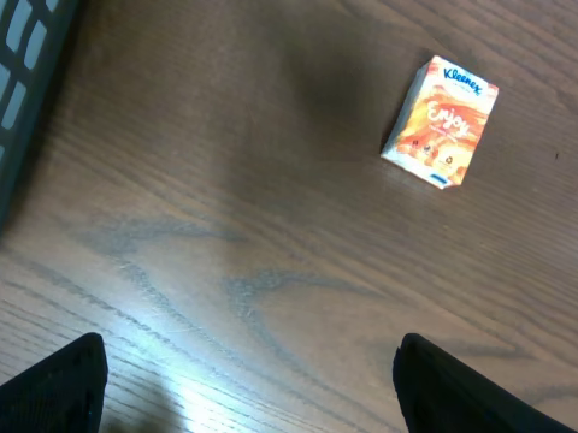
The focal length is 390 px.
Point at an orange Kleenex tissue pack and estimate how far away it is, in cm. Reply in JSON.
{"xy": [434, 138], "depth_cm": 24.9}
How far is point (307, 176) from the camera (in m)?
0.27
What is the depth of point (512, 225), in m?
0.28
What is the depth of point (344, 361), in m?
0.26
